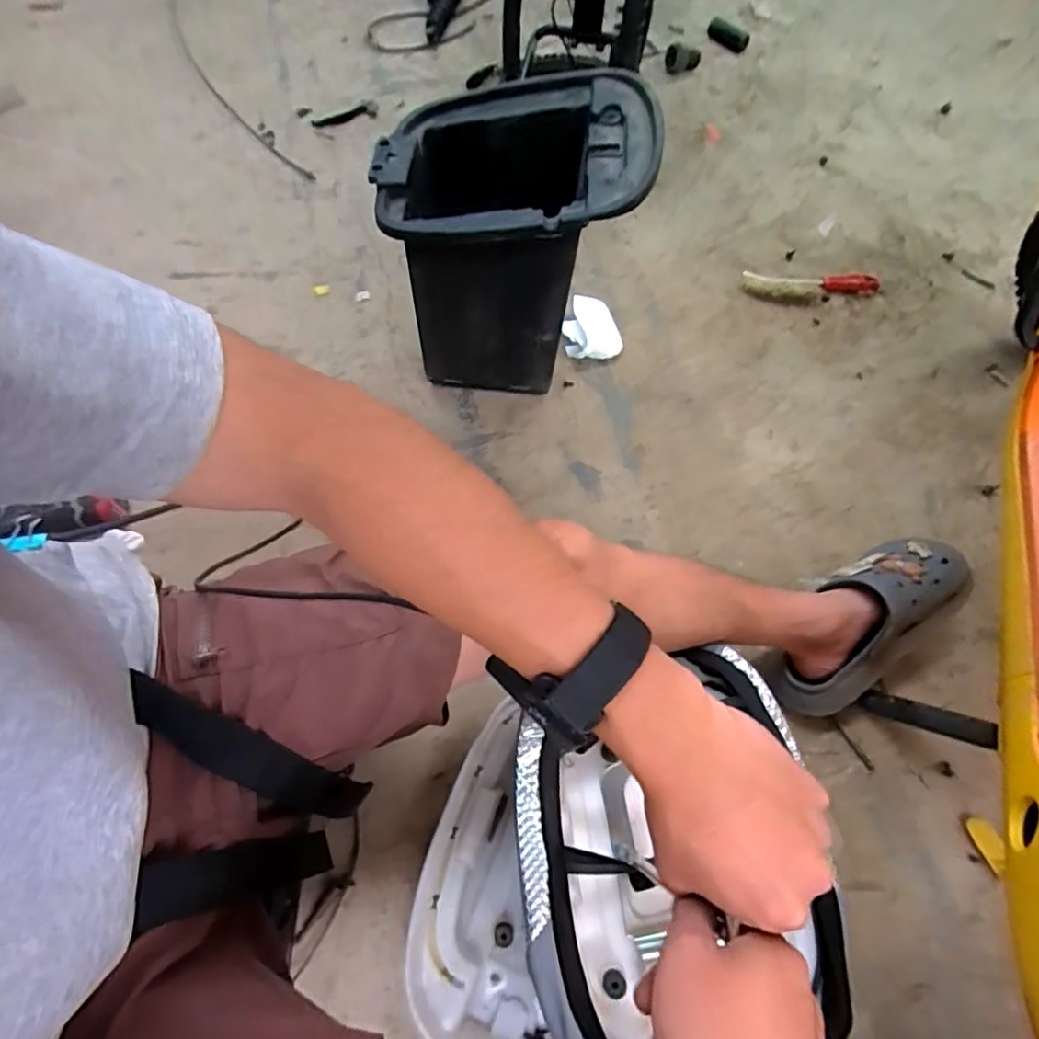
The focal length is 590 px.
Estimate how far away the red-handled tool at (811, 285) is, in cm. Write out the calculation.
Edge pixels: (740, 286), (880, 288)
Actual size across the view ≈ 23.9 cm
Size in the image = √((880 − 740)² + (288 − 286)²) = 140 px
Distance from the camera = focal length × actual size ÷ size in the image = 590 × 23.9 ÷ 140 = 100.7 cm
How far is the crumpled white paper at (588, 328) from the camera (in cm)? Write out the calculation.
Edge pixels: (591, 296), (591, 360)
Actual size across the view ≈ 10.1 cm
Size in the image = 360 − 296 = 64 px
Distance from the camera = focal length × actual size ÷ size in the image = 590 × 10.1 ÷ 64 = 93.1 cm
